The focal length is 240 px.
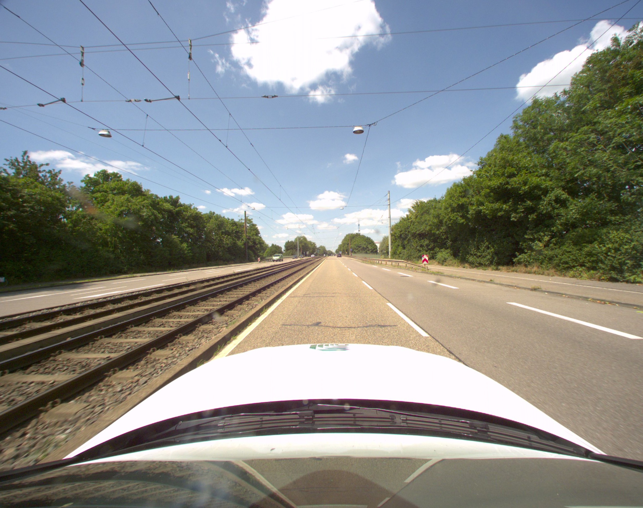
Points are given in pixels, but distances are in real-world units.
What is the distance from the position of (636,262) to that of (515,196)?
6485 mm

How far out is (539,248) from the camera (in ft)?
43.7

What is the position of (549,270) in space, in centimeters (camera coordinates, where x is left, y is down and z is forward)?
(-1192, 97, 1284)

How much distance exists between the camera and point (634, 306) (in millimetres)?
6568

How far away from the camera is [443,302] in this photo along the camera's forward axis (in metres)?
7.15

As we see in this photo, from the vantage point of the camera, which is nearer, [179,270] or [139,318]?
[139,318]

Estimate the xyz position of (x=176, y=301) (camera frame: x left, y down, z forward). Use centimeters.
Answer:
(480, 154, 773)

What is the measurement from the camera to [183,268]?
3454 cm

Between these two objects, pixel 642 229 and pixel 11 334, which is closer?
pixel 11 334

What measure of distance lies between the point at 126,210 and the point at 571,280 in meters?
37.6

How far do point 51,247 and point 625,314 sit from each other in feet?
115

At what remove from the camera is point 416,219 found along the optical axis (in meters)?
30.7

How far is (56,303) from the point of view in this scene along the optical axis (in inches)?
337

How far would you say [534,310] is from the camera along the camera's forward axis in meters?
6.09

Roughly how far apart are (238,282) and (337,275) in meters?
6.78

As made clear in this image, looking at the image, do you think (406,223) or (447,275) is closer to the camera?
(447,275)

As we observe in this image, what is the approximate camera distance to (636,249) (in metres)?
9.40

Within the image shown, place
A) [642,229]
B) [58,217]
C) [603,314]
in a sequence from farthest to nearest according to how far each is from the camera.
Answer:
[58,217], [642,229], [603,314]

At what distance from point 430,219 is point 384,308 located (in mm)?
22370

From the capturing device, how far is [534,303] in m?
7.07

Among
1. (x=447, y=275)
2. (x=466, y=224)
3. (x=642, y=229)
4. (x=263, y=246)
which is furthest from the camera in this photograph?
(x=263, y=246)

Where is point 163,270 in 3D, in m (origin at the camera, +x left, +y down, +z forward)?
(21.06, 2.27, 31.08)

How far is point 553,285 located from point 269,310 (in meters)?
11.3
